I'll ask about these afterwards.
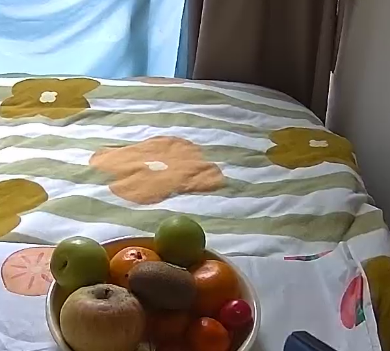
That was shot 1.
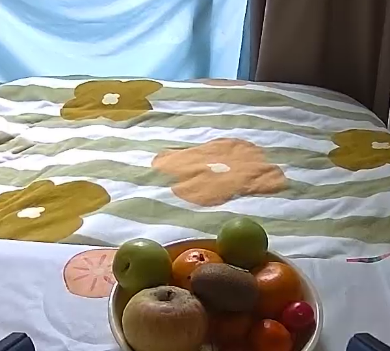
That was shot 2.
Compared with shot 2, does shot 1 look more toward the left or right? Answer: Right
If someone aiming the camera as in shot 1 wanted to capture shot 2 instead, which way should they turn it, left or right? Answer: Left
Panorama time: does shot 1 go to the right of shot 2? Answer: Yes
